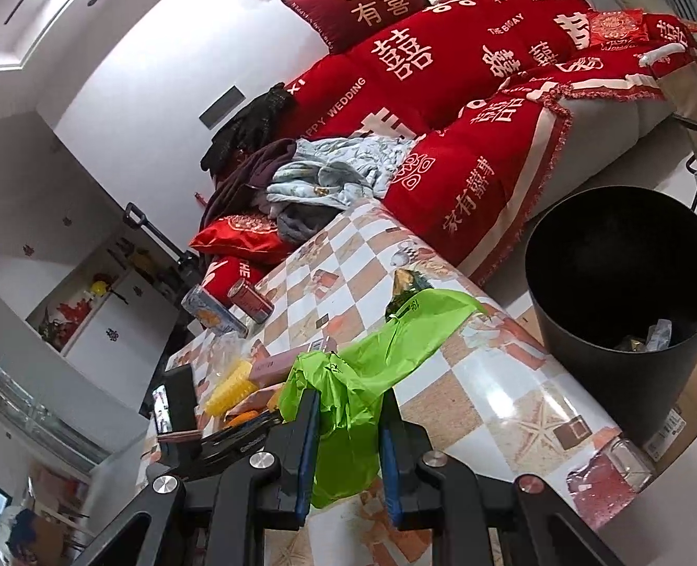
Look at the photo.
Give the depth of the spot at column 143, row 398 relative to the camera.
The depth is 215.9 centimeters.

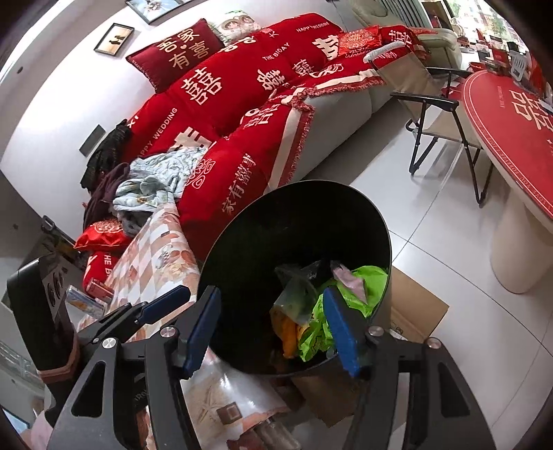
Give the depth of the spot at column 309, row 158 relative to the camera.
The depth is 94.9 centimeters.

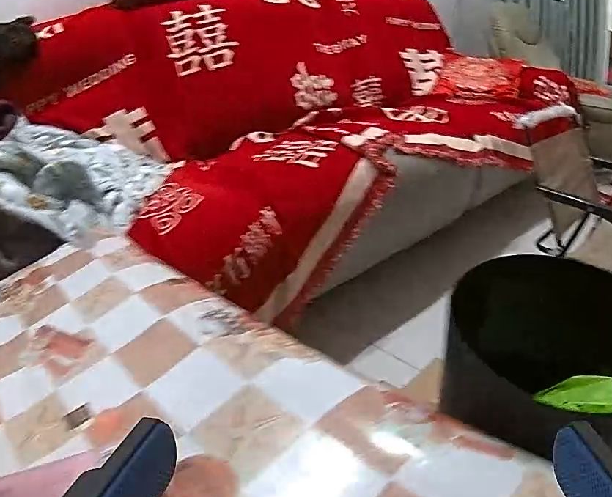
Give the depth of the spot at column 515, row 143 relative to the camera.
The depth is 154.5 centimeters.

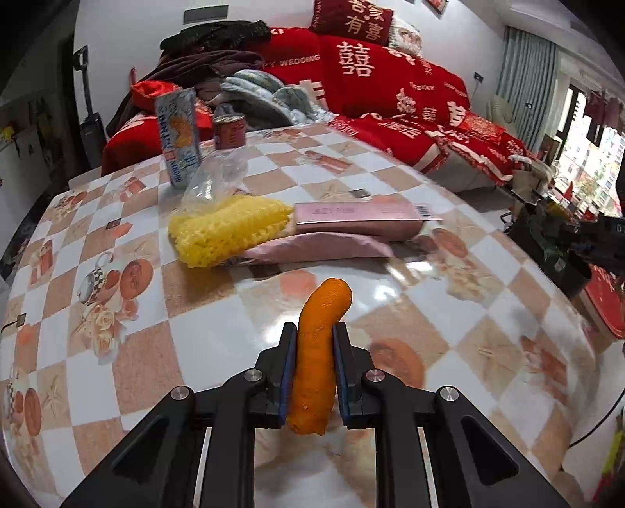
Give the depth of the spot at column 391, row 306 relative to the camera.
The depth is 18.9 centimeters.

